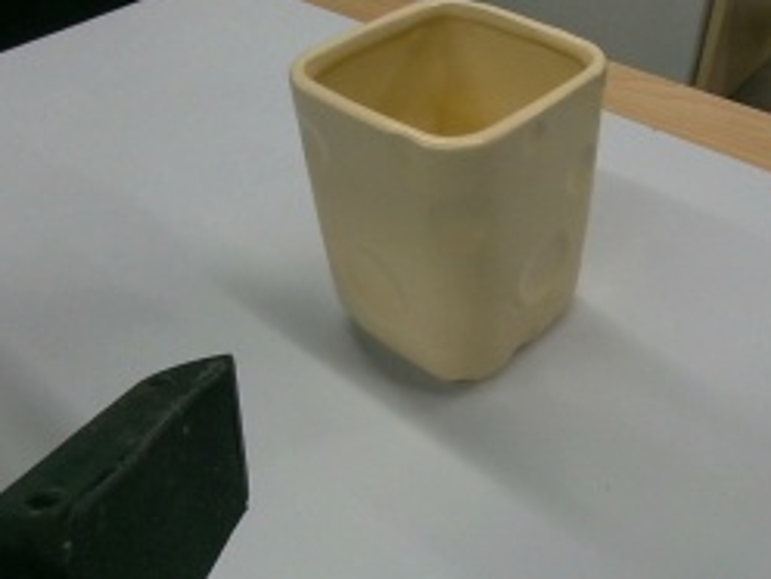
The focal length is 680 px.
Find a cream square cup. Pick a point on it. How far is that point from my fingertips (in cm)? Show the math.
Where the fingertips would meet: at (531, 381), depth: about 11.2 cm
Cream square cup: at (449, 101), depth: about 26.8 cm
Forward = object depth - fingertip depth = 26.8 - 11.2 = 15.6 cm
Right of the fingertips: about -2.0 cm
Down from the fingertips: about -10.2 cm
Straight-line distance = sqrt(forward^2 + right^2 + down^2) = sqrt(15.6^2 + (-2.0)^2 + (-10.2)^2) = 18.7 cm
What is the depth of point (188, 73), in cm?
43.9
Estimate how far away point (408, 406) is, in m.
0.257
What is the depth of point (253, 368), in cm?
27.1
